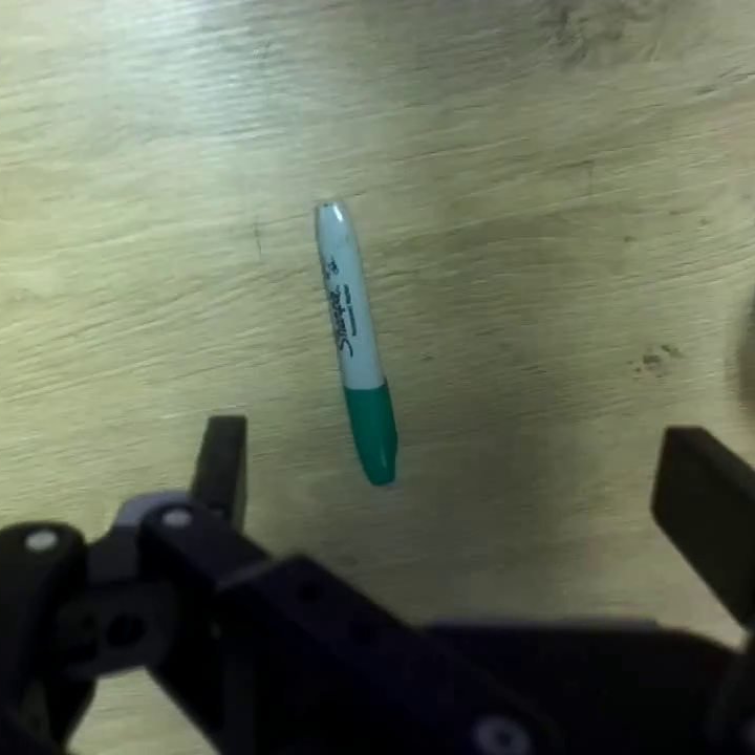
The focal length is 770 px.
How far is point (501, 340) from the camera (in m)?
0.372
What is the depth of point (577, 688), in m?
0.086
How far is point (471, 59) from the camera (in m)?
0.332
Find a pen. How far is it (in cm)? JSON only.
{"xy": [358, 324], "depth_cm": 35.2}
